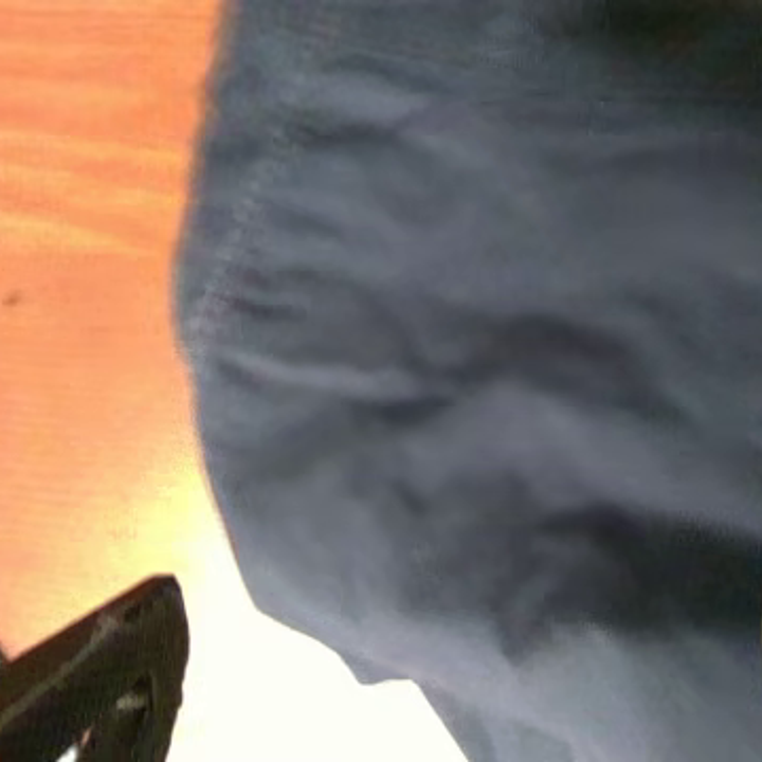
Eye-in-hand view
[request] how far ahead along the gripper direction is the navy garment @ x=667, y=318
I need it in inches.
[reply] About 4.8 inches, forward only.
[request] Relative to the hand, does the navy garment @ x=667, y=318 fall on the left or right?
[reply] The answer is right.
